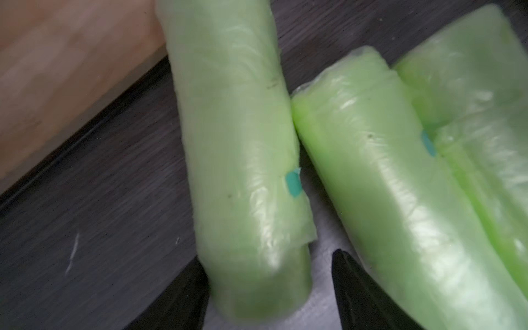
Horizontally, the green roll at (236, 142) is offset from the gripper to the left.
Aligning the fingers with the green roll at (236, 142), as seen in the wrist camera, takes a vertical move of 2.4 in up.
